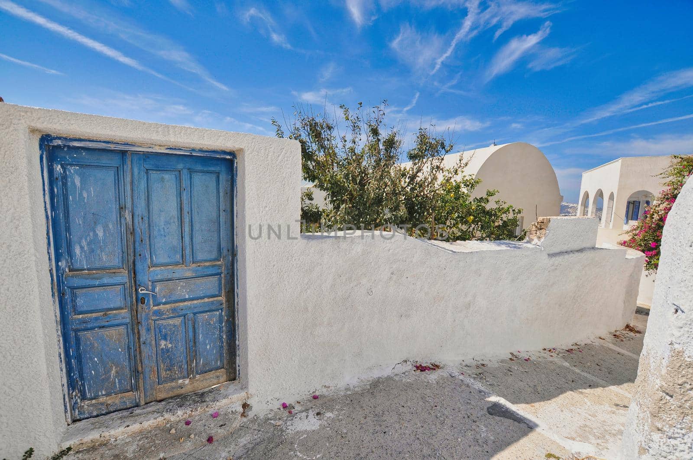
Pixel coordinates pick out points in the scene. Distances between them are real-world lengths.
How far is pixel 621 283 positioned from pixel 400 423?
5308 mm

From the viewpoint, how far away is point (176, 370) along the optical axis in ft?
8.67

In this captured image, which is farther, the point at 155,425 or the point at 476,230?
the point at 476,230

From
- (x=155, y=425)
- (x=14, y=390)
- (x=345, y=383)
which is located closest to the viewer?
(x=14, y=390)

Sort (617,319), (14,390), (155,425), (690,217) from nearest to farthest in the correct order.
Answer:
(690,217)
(14,390)
(155,425)
(617,319)

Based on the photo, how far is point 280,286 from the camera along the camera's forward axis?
277 centimetres

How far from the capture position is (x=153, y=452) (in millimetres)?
2217

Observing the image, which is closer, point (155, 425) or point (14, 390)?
point (14, 390)

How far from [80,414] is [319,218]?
4351mm

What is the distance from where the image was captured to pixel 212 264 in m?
2.69

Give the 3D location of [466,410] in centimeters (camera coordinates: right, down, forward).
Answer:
(113, 169, 288)

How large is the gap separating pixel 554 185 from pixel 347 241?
36.0 feet

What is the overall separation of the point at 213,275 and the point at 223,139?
1163 mm

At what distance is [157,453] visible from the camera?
2.21m

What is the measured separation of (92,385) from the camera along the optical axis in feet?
7.80

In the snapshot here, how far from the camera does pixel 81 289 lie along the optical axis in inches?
90.4

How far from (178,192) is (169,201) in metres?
0.11

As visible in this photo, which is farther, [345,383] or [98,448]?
[345,383]

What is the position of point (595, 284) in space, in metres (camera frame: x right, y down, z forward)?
(4.15, 0.91, 5.13)

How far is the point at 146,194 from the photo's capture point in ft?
7.96

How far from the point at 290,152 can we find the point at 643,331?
747 cm

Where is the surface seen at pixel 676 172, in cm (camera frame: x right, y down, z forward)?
(793, -139, 739)

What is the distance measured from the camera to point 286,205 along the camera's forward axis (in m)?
2.74
